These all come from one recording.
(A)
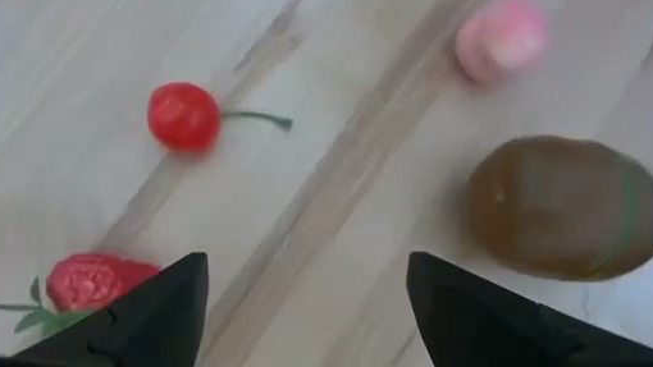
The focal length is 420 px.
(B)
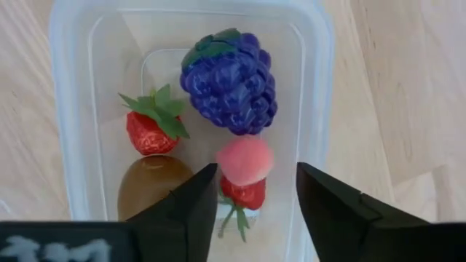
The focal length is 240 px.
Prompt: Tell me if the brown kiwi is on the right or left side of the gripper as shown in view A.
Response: right

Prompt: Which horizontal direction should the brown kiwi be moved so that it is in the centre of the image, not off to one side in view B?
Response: right

